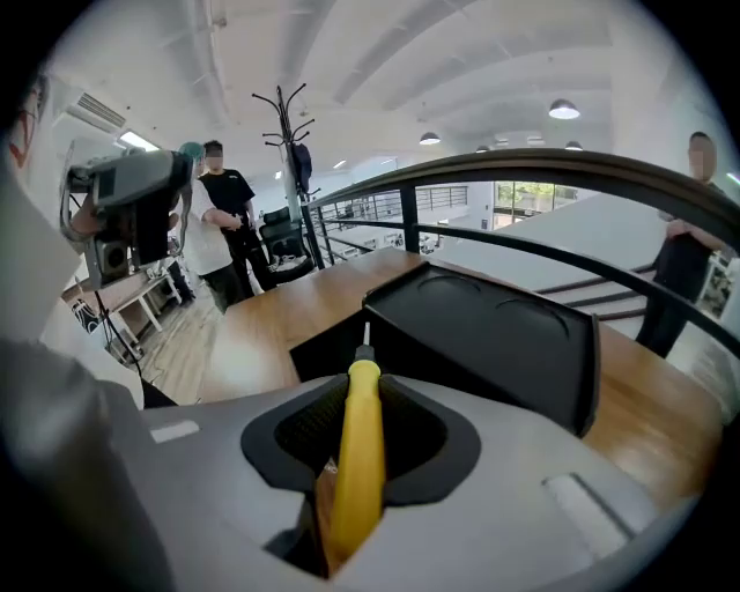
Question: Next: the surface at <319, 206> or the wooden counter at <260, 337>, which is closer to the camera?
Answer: The wooden counter at <260, 337>.

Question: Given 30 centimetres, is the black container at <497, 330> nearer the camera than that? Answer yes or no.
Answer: Yes.

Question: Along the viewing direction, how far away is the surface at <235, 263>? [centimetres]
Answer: Approx. 121 centimetres.

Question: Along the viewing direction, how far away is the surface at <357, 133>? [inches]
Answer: Approx. 144 inches.

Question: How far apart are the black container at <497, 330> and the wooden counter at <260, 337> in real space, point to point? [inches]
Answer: Approx. 15 inches.

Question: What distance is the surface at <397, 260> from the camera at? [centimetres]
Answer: Approx. 53 centimetres.

